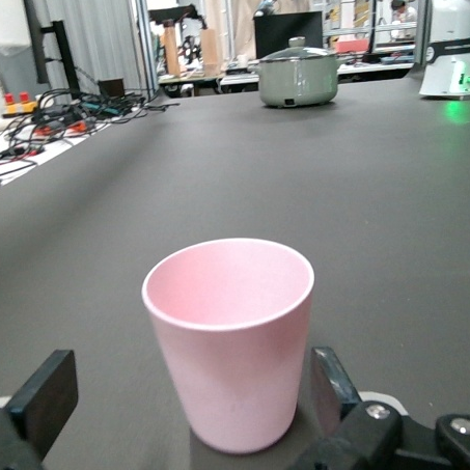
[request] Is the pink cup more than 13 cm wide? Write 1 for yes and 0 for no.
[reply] 0
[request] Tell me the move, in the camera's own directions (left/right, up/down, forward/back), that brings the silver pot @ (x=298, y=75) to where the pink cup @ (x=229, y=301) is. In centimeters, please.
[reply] 21.4 cm left / 47.1 cm down / 93.4 cm back
